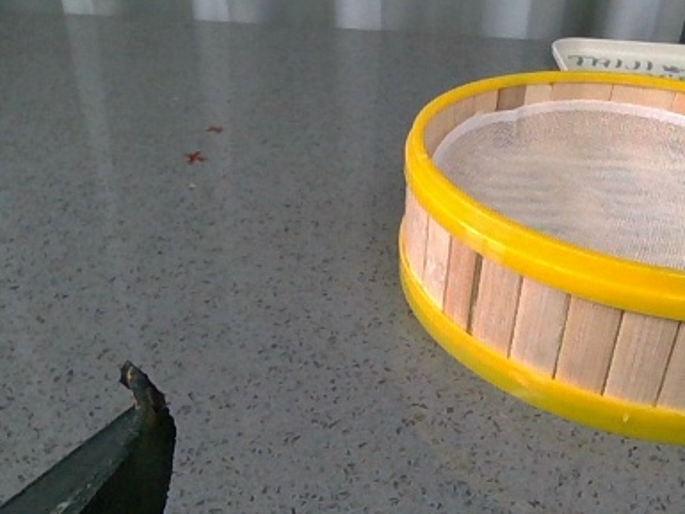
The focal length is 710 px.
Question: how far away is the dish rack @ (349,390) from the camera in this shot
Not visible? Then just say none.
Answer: none

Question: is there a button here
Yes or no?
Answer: no

Question: Locate the speckled grey table with one point. Not visible? Then just say none.
Answer: (98,224)

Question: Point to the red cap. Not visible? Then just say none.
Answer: none

